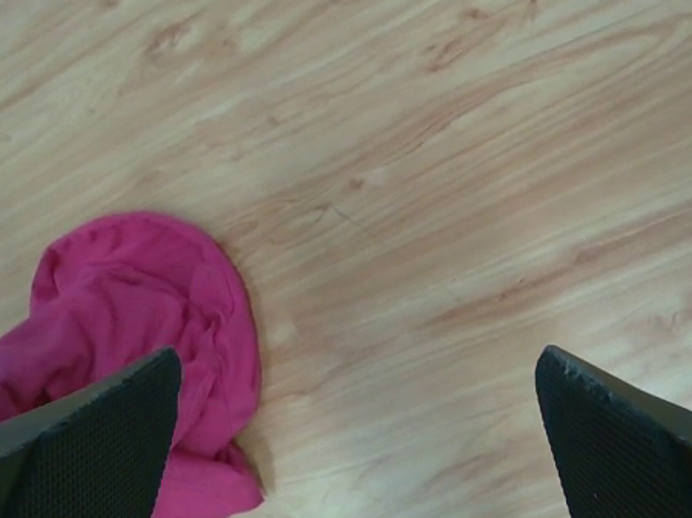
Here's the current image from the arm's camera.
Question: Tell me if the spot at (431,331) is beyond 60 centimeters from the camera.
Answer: no

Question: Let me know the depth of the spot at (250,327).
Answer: about 41.6 centimeters

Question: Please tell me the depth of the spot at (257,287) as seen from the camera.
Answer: about 43.5 centimeters

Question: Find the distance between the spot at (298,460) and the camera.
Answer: about 40.8 centimeters

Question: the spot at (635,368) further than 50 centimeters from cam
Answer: no

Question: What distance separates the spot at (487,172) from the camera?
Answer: about 39.3 centimeters

